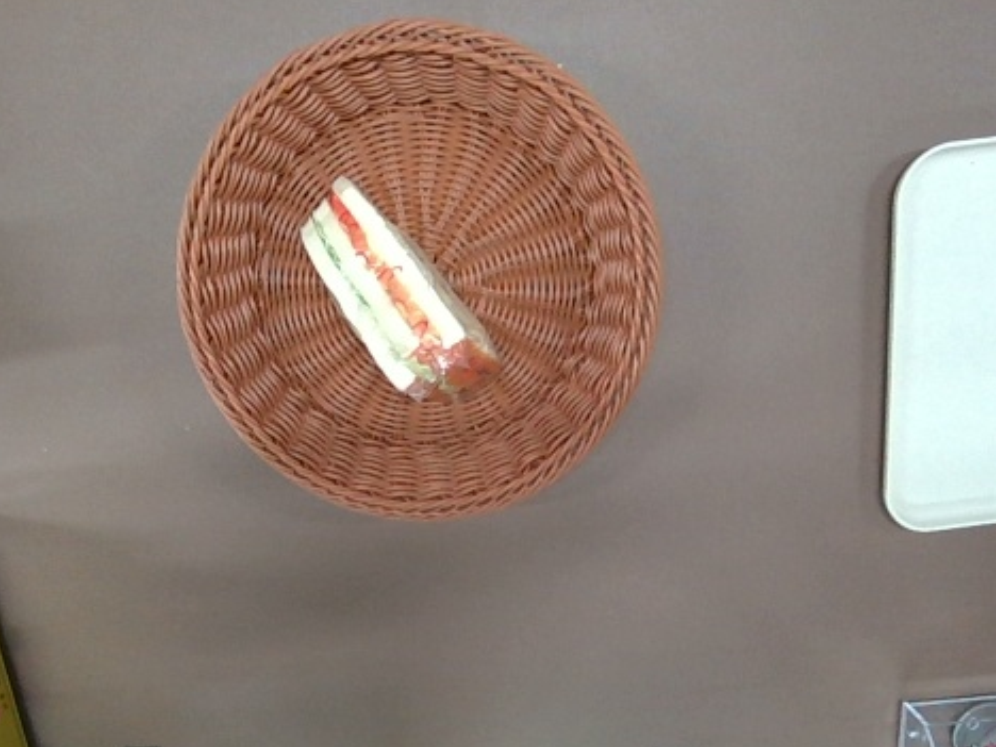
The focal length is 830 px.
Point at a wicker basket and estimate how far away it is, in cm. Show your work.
Pixel: (467, 137)
Endpoints: (419, 22), (419, 518)
Apparent span = 518 − 22 = 496 px
Real span ≈ 28.9 cm
Distance = focal length × real span / apparent span = 830 × 28.9 / 496 = 48.4 cm
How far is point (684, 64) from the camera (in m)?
0.510
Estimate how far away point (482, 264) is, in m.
0.530
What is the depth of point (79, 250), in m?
0.540
